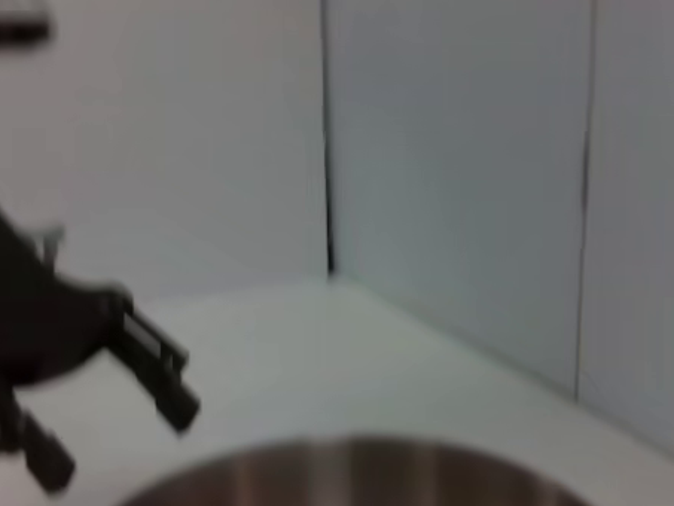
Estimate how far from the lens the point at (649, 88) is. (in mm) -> 552
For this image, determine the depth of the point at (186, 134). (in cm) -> 91.3
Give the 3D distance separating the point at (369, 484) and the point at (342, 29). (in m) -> 0.583
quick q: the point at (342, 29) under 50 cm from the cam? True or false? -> False
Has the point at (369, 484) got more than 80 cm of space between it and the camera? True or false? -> False
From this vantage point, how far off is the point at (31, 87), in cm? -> 84.7
